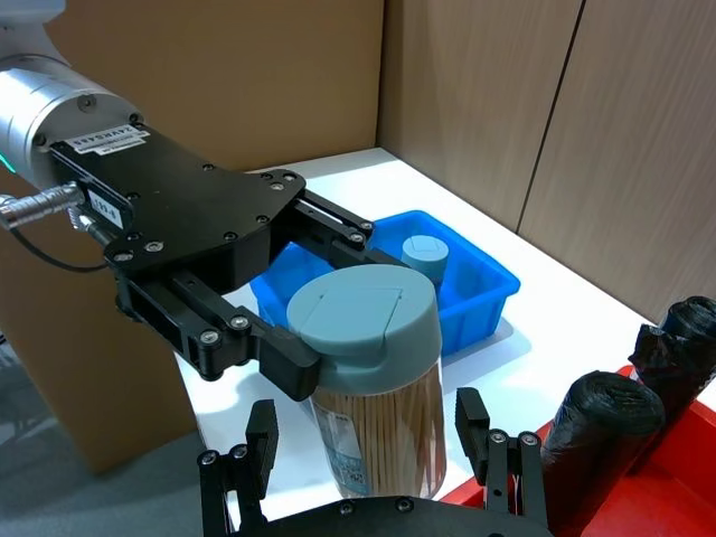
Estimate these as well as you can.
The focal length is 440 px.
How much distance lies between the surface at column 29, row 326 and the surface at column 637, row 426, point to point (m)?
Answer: About 0.865 meters.
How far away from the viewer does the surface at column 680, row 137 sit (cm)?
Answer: About 44.0 centimeters.
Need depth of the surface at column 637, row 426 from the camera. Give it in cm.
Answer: About 21.1 centimeters.
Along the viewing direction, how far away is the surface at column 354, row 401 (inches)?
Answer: About 5.3 inches.
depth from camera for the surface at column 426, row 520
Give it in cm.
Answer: About 11.0 centimeters.
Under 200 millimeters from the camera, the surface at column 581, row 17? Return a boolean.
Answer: False
